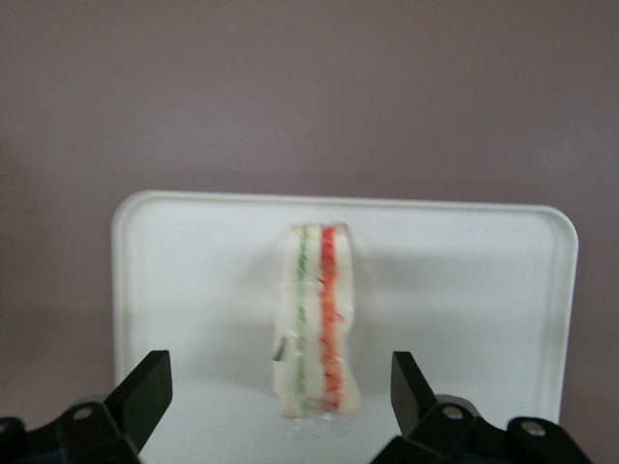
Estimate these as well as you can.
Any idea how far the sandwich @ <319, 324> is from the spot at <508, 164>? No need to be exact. 21 cm.
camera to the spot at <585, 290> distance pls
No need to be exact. 33 cm.
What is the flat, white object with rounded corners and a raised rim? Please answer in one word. Tray
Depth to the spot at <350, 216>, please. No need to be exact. 32 cm.
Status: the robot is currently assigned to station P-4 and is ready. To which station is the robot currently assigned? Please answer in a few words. Station P-4
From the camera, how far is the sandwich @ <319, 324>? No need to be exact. 30 cm.
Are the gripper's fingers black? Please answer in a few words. Yes, they are black.
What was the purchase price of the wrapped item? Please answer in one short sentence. The price cannot be determined from the photo.
